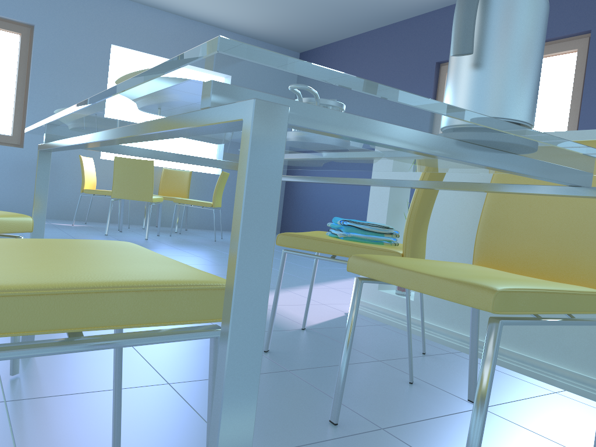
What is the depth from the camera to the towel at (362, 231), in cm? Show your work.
Opposite edges: (328, 226), (399, 236)
Real size across the line of sight ≈ 23.4 cm
Apparent size = sqrt((399 - 328)^2 + (236 - 226)^2) = 72 px
Focal length ≈ 520 px
Depth = focal length * real size / apparent size = 520 * 23.4 / 72 = 169.0 cm
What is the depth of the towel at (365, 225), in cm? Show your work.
Opposite edges: (332, 220), (398, 232)
Real size across the line of sight ≈ 22.2 cm
Apparent size = sqrt((398 - 332)^2 + (232 - 220)^2) = 67 px
Depth = focal length * real size / apparent size = 520 * 22.2 / 67 = 172.3 cm
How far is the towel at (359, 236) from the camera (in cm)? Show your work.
Opposite edges: (329, 232), (396, 241)
Real size across the line of sight ≈ 22.2 cm
Apparent size = sqrt((396 - 329)^2 + (241 - 232)^2) = 68 px
Depth = focal length * real size / apparent size = 520 * 22.2 / 68 = 169.8 cm
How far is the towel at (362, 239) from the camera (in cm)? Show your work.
Opposite edges: (326, 233), (399, 244)
Real size across the line of sight ≈ 24.1 cm
Apparent size = sqrt((399 - 326)^2 + (244 - 233)^2) = 74 px
Depth = focal length * real size / apparent size = 520 * 24.1 / 74 = 169.4 cm
